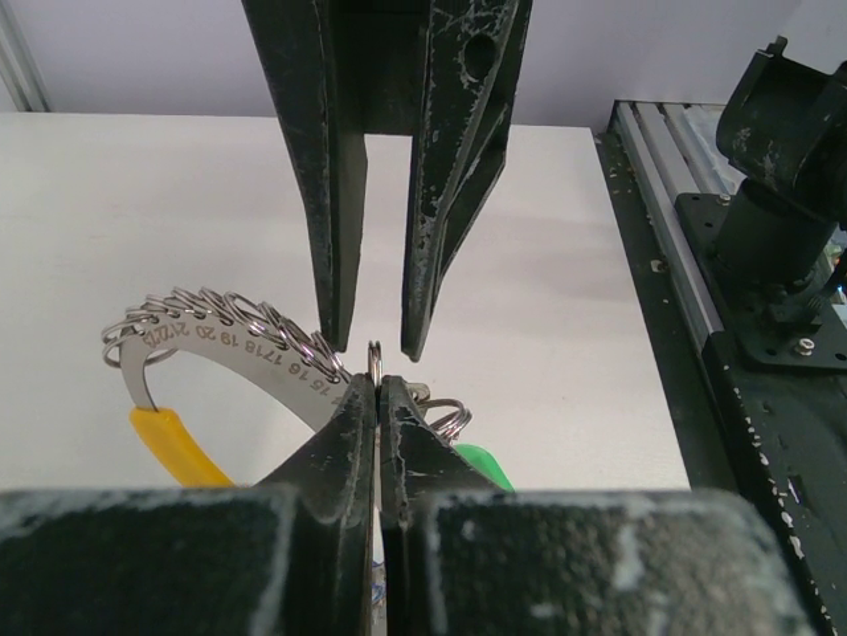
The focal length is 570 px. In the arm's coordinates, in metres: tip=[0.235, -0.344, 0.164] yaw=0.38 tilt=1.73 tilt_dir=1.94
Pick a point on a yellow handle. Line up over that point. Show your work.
Yellow handle: pixel (193, 464)
Spot straight below the gripper: (397, 624)
Error right in the picture: about -0.067 m
Error up in the picture: about 0.015 m
Picture right, in the arm's axes = (cos(yaw), sin(yaw)) = (cos(0.38), sin(0.38)) = (0.929, 0.371)
Picture up, in the arm's axes = (-sin(yaw), cos(yaw)) = (-0.371, 0.929)
Move = error right * picture right + error up * picture up = -0.067 * (0.929, 0.371) + 0.015 * (-0.371, 0.929) = (-0.068, -0.011) m
Goal = tip + move = (0.235, -0.344) + (-0.068, -0.011) = (0.167, -0.355) m
Distance to move = sqrt((-0.068)^2 + (-0.011)^2) = 0.069 m
Already lined up (within 0.02 m)? 0.069 >= 0.02, so no
